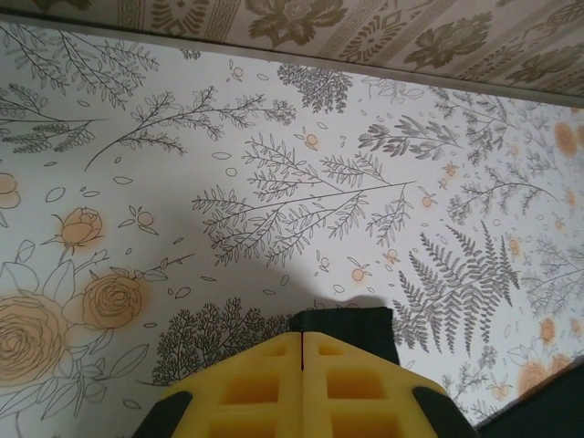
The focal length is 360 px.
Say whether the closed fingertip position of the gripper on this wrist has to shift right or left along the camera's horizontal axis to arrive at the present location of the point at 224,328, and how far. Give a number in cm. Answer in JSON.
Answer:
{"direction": "left", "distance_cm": 4.0}

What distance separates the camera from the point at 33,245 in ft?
0.538

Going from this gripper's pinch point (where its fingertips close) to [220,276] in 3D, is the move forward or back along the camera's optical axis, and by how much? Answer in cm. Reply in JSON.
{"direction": "forward", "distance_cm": 10.6}

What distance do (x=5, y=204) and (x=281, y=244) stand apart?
0.139m

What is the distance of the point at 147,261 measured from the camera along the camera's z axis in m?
0.184

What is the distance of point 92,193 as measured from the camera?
17.8cm

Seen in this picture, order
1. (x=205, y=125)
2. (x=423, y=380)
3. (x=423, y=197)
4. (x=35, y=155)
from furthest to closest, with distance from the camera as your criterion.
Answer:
(x=423, y=197)
(x=205, y=125)
(x=35, y=155)
(x=423, y=380)

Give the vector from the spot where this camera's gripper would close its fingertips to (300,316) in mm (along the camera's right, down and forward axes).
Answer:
(2, 24, 122)

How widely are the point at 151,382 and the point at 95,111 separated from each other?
142mm

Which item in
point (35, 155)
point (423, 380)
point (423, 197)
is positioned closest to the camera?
point (423, 380)

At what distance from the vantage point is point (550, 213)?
1.148 feet

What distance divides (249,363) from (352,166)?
0.649ft

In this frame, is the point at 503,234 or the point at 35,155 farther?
the point at 503,234

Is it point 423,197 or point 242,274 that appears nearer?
point 242,274

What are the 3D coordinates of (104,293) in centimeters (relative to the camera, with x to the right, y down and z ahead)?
(-9.4, 3.6, 17.3)

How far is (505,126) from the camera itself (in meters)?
0.342

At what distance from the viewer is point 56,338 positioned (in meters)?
0.162

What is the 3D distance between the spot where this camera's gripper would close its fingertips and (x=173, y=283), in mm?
115

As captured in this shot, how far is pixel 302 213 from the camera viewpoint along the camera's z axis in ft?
0.750

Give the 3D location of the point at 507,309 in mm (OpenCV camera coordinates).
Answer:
(180, 76, 299)

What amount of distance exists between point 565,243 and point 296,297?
30.3 cm

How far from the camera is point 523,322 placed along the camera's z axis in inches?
11.99

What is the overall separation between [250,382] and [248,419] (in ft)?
0.044

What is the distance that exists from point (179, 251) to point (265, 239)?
51mm

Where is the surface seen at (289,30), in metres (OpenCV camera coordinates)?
(-0.004, -0.131, 0.244)

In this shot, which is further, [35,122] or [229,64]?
[229,64]

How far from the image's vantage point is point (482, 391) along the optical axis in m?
0.270
